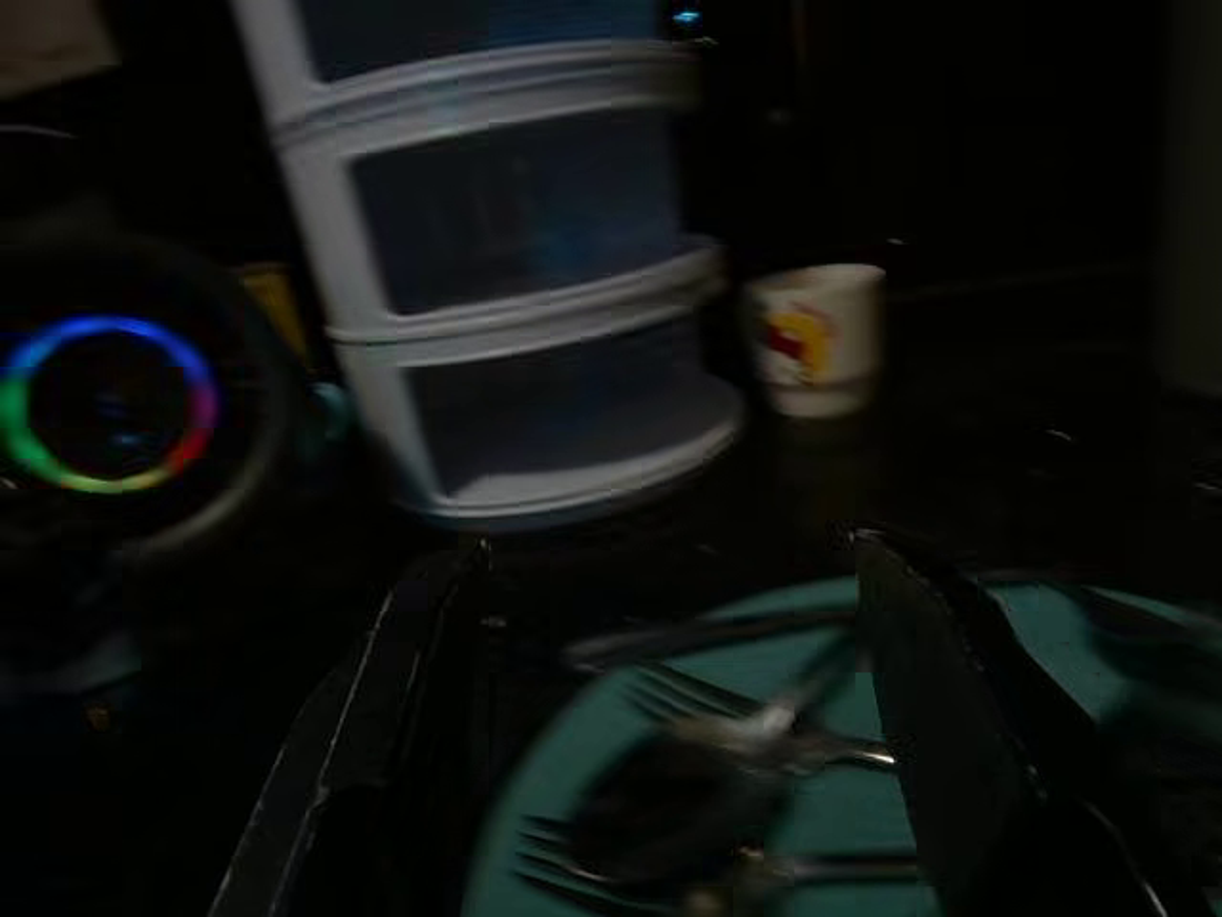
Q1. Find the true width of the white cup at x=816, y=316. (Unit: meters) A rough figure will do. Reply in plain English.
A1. The breadth of the white cup at x=816, y=316 is about 0.08 meters.

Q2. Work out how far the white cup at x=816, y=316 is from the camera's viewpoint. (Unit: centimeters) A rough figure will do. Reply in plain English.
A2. The estimated depth of the white cup at x=816, y=316 from the camera is 46 centimeters.

